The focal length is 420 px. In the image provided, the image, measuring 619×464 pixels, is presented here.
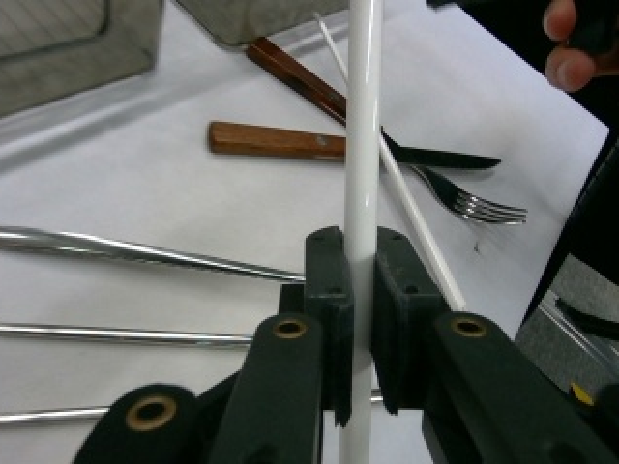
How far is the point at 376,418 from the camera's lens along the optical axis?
0.180 metres

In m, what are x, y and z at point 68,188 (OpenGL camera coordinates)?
(-0.103, 0.019, -0.181)

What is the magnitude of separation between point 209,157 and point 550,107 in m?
0.332

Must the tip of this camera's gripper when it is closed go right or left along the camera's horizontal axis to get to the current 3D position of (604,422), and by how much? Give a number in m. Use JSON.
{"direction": "right", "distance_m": 0.027}

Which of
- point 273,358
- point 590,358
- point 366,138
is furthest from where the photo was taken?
point 590,358

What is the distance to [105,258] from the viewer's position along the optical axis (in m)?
0.172

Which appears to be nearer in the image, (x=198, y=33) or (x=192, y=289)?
(x=192, y=289)

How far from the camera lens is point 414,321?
76mm

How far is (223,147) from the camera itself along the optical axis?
215 mm

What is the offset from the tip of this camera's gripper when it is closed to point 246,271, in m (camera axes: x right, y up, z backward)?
(-0.040, -0.010, -0.072)

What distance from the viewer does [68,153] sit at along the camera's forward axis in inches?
7.43

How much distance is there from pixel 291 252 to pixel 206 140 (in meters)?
0.075

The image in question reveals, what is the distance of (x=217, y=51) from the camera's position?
0.843 ft

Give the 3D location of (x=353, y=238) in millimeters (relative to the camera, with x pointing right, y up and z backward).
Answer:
(10, -2, -96)

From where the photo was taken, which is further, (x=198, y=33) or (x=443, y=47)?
(x=443, y=47)

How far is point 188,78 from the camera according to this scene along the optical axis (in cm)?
23.8

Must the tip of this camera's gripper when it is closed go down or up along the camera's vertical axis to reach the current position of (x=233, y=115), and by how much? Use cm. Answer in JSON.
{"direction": "up", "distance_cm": 7.3}

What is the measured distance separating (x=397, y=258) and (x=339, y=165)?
6.35 inches

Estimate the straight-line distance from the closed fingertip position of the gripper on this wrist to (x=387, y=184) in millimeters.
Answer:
150

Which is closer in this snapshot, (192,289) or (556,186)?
(192,289)

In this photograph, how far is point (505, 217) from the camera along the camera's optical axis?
0.273 m

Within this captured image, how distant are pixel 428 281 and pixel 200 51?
8.83 inches

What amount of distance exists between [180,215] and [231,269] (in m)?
0.036

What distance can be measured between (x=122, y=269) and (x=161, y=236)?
0.86 inches

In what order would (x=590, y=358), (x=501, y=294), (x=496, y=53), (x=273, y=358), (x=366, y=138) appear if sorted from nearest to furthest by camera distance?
(x=273, y=358) < (x=366, y=138) < (x=501, y=294) < (x=496, y=53) < (x=590, y=358)

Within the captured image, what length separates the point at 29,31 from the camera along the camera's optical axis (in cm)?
16.1

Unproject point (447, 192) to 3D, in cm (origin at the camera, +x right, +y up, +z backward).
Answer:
(8.9, 2.5, -26.7)
